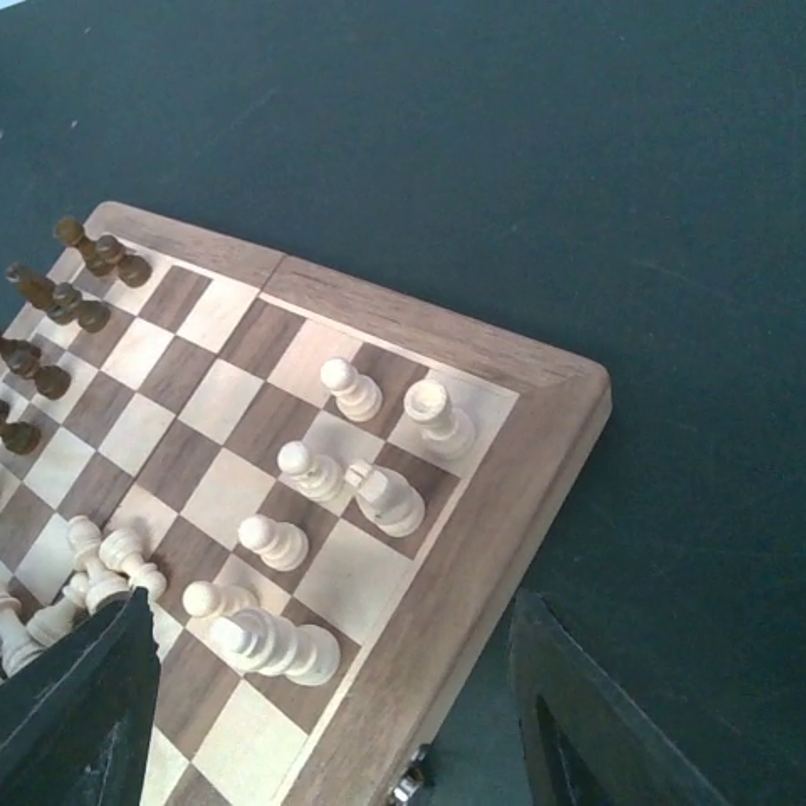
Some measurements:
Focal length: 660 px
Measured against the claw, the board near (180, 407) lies left.
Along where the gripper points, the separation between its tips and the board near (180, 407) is 17 cm.
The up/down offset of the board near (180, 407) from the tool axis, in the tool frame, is 5 cm down.
